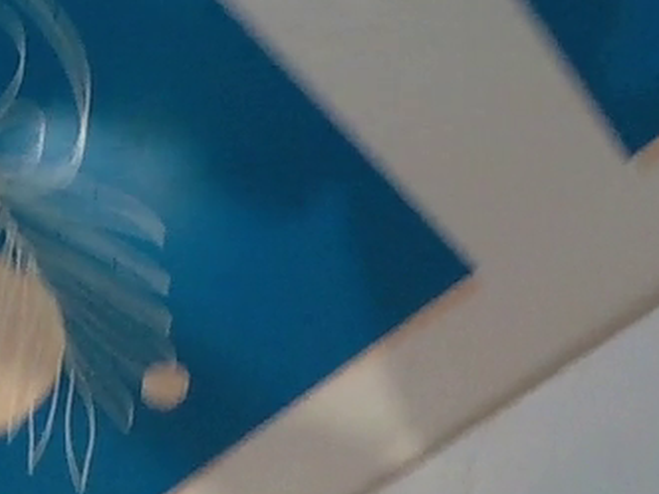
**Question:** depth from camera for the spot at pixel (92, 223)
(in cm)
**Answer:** 48.9 centimeters

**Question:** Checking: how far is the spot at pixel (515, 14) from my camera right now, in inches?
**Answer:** 18.3 inches

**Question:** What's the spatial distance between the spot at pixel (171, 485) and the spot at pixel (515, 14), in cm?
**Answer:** 43.7 centimeters

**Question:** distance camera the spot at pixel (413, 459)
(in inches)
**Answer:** 25.8 inches

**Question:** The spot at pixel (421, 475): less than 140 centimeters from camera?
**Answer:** Yes

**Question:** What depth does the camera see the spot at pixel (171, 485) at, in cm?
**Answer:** 62.5 centimeters

